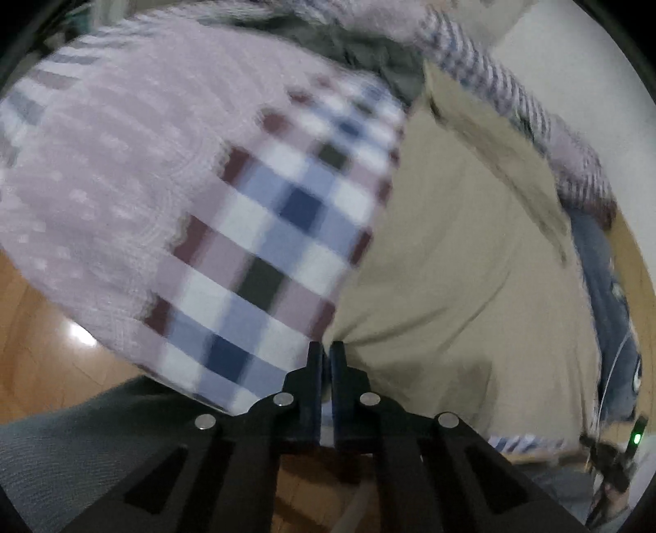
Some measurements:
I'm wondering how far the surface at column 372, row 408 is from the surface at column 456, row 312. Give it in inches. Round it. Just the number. 5
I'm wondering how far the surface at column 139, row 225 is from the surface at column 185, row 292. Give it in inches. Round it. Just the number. 2
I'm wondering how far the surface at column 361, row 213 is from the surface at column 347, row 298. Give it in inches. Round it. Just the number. 2
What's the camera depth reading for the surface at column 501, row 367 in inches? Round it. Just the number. 6
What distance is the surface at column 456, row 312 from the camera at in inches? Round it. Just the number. 6
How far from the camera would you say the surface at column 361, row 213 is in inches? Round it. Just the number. 6
